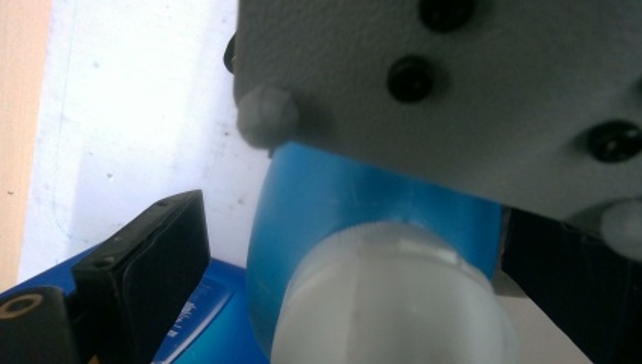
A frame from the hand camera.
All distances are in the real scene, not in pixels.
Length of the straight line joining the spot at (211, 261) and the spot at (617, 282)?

0.377 m.

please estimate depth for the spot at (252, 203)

0.372 m.

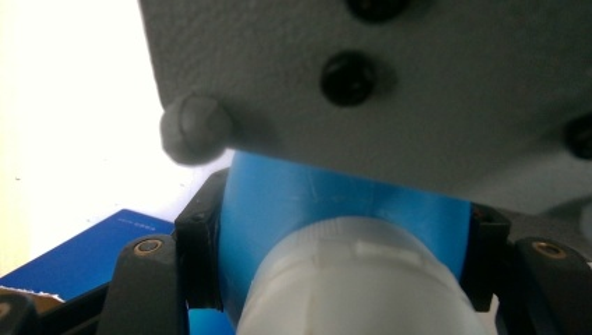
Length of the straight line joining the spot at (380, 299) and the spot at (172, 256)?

0.046 m.

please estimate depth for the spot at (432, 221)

0.071 m.

